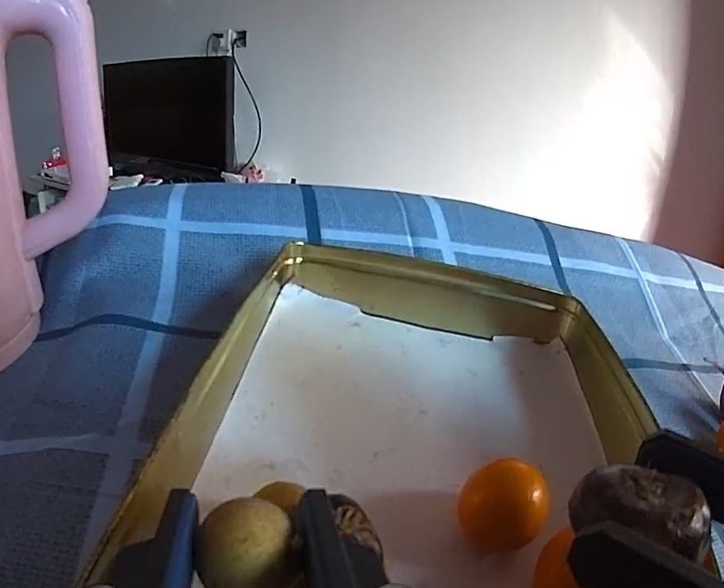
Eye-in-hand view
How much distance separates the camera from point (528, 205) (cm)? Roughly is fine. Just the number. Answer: 136
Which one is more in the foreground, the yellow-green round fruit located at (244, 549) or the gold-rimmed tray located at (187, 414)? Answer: yellow-green round fruit
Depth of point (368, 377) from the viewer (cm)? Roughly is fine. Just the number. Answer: 26
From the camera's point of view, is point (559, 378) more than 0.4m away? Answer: Nope
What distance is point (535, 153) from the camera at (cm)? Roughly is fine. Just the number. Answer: 130
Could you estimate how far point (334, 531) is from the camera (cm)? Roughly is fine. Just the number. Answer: 9
